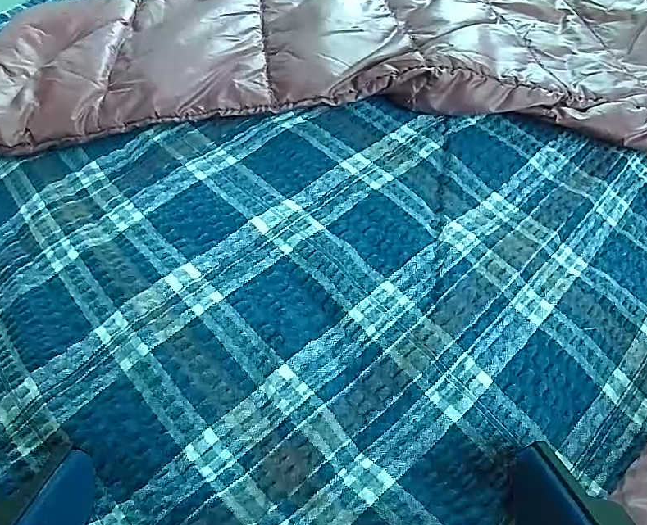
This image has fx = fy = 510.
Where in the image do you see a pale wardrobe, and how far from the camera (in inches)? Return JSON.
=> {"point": null, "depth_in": null}
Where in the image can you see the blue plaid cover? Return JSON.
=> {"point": [223, 288]}
